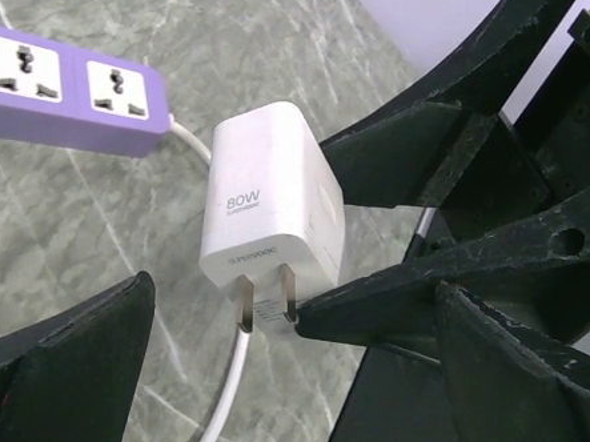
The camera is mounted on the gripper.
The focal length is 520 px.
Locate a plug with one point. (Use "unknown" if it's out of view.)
275,199

